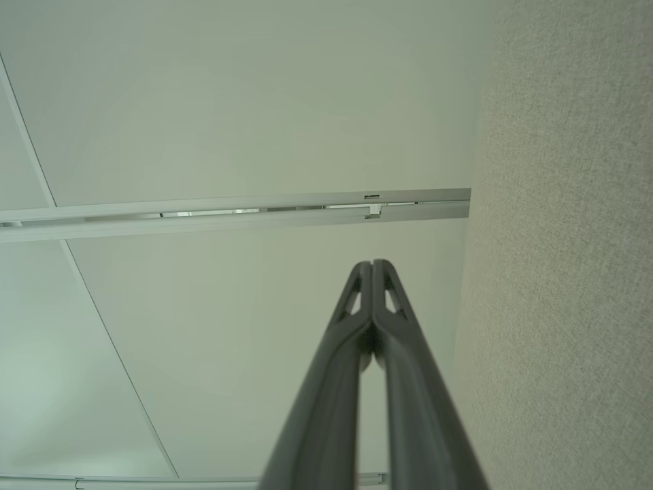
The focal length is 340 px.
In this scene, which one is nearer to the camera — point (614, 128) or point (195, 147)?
point (614, 128)

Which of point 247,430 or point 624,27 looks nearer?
point 624,27

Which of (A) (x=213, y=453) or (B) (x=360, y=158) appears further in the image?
(A) (x=213, y=453)

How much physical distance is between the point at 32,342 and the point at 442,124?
3.835ft

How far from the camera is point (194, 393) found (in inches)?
38.99

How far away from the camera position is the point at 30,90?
0.699 m

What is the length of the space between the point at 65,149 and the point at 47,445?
978 millimetres

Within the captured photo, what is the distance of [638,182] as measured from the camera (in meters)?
0.134

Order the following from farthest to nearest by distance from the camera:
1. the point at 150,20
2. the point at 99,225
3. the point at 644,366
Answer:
the point at 99,225 → the point at 150,20 → the point at 644,366

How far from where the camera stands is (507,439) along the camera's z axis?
0.879 feet

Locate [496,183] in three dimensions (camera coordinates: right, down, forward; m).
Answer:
(0.148, -0.053, 0.275)

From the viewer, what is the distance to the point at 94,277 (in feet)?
2.797

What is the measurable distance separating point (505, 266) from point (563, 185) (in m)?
0.094

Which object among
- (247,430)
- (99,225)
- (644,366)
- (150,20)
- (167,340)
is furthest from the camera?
(247,430)

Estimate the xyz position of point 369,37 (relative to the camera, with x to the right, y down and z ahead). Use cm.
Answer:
(8.1, -39.4, 62.2)

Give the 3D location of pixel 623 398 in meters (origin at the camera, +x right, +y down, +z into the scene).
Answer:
(0.147, 0.076, 0.147)

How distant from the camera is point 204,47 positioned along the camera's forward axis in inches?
25.56

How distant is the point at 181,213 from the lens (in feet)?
2.551

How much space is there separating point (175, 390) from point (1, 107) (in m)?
0.787

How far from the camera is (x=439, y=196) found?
731 millimetres

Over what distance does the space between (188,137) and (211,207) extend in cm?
15.3

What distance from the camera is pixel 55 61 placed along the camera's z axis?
0.675 m

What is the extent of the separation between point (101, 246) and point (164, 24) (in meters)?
0.503
